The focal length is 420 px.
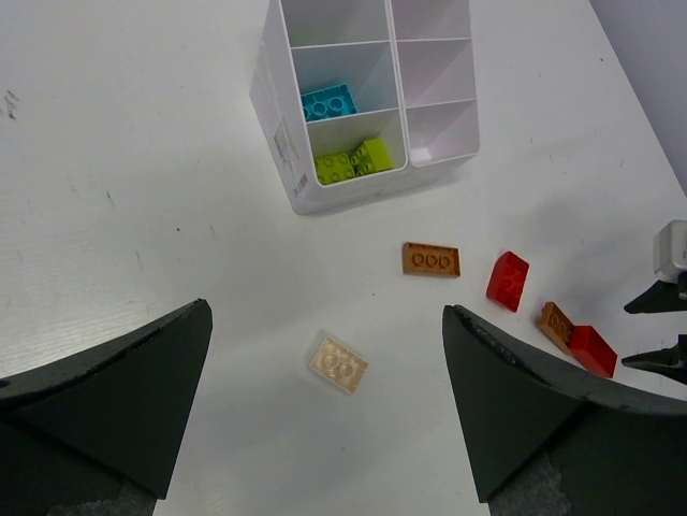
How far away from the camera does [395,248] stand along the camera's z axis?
43.8 centimetres

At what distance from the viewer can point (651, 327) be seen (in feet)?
1.83

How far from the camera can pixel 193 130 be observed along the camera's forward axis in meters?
0.39

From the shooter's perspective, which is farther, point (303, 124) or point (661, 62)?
point (661, 62)

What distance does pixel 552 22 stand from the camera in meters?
0.65

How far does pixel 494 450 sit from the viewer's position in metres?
0.10

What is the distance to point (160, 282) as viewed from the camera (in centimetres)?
34.4

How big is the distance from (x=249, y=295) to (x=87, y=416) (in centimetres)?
29.1

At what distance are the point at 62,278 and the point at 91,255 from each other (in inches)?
1.05

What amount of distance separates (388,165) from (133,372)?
334mm

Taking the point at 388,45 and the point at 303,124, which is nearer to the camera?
the point at 303,124

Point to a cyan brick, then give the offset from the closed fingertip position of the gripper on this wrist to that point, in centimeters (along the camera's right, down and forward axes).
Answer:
[329, 103], offset (-0.6, -15.7, 22.3)

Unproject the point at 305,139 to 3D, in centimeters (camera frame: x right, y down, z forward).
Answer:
(-2.9, -9.6, 33.1)

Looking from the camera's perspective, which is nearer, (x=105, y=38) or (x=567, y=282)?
(x=105, y=38)

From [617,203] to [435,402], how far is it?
0.42 metres

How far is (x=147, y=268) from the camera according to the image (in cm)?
34.4

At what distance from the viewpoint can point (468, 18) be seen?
0.39m

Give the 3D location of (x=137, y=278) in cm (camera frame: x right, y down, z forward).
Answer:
(-16.5, 1.5, 33.9)
